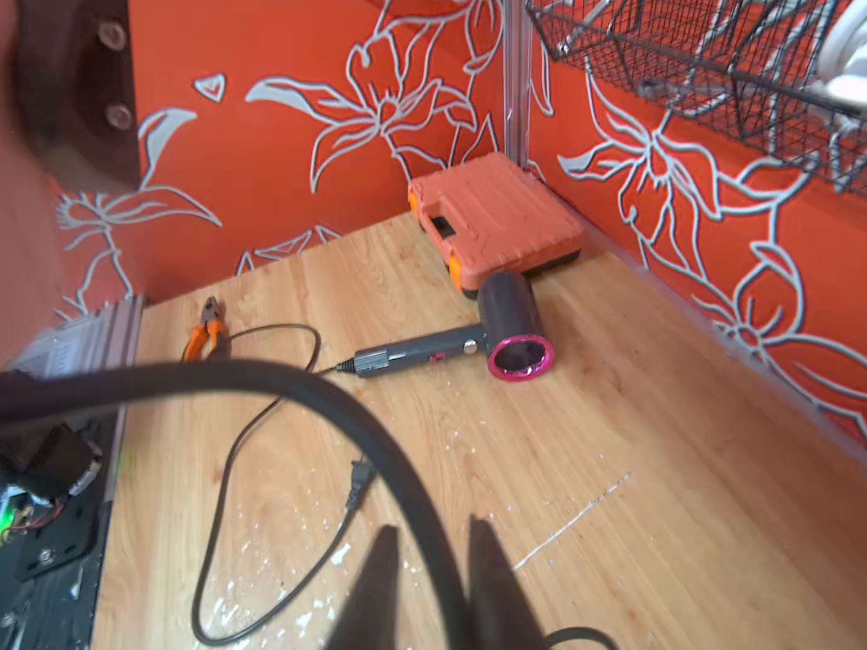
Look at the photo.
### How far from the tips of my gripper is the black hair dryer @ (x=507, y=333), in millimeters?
369

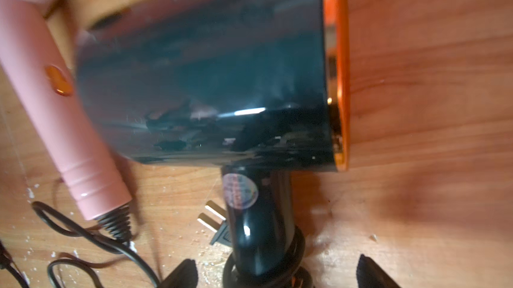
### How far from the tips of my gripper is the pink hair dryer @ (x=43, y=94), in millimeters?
214

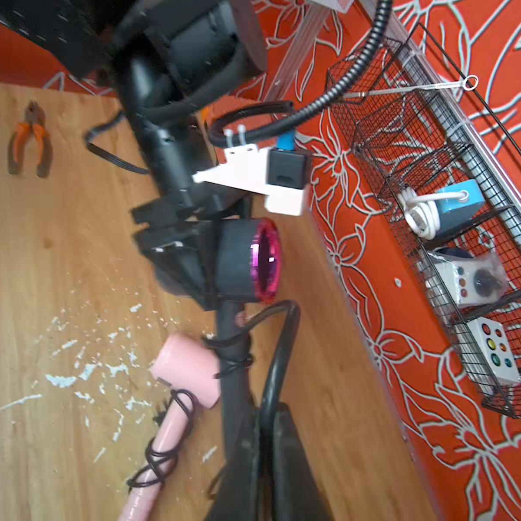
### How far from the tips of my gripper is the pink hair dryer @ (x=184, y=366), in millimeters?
382

